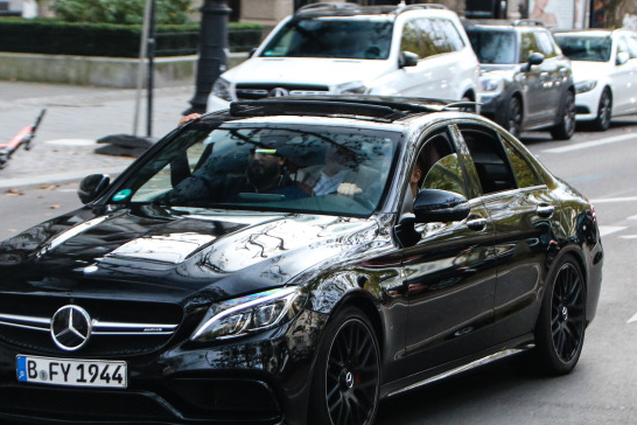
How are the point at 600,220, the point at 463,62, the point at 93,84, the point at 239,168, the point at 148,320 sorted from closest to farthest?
the point at 148,320 < the point at 239,168 < the point at 600,220 < the point at 463,62 < the point at 93,84

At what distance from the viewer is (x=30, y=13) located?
3919cm

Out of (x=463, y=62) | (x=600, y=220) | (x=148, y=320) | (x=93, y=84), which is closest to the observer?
(x=148, y=320)

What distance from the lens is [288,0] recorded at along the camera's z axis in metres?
46.5

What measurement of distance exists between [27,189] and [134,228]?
432 inches

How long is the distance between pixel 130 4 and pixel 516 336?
23006 millimetres

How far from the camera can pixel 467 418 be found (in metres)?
8.97

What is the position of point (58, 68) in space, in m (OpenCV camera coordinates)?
(-4.23, -2.35, 30.45)

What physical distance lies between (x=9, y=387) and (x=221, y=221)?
1.31 meters

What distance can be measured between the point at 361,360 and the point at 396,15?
625 inches

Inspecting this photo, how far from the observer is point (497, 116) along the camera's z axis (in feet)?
82.2

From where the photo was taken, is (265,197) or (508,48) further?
(508,48)

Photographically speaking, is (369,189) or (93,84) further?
(93,84)

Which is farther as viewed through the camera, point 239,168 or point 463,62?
point 463,62

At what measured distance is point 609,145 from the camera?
26574mm

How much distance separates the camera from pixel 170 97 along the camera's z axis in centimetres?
2970

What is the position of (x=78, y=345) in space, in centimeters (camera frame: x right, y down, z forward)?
(-97, 54, 753)

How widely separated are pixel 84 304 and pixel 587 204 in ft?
13.0

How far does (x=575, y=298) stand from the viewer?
10.3 m

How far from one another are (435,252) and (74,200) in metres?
10.1

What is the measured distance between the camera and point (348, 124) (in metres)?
9.15

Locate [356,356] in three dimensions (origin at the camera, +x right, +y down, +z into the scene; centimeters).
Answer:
(16, 63, 807)

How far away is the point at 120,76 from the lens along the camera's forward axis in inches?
1182
